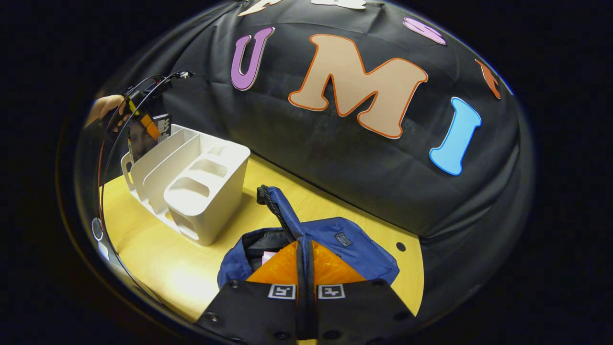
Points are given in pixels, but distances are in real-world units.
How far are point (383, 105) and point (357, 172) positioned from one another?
0.879ft

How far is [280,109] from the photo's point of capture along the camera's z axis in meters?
0.47

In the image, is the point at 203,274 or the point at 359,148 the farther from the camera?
the point at 359,148

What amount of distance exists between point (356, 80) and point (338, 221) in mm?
476

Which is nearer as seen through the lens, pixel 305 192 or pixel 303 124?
pixel 303 124

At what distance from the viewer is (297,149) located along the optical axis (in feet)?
1.81

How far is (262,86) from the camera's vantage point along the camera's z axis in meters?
0.42

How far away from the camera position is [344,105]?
388mm

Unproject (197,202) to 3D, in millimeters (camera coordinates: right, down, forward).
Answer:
(-205, 57, 231)

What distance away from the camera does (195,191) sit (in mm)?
257

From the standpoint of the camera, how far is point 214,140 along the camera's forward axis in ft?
1.23

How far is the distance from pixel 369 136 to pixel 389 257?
40.4 centimetres

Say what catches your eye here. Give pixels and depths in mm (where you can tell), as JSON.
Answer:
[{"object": "black cloth wall", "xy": [335, 158], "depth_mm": 512}, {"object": "yellow worktop", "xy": [158, 258]}, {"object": "schoolbag", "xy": [349, 251], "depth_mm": 344}]

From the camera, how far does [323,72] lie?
0.34 m

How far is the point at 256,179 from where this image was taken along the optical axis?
1.907 feet

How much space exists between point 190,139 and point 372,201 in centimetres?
70.9

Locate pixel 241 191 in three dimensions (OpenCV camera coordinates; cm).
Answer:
(-19.4, 5.3, 42.8)

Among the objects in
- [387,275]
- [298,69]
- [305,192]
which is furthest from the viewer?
[305,192]
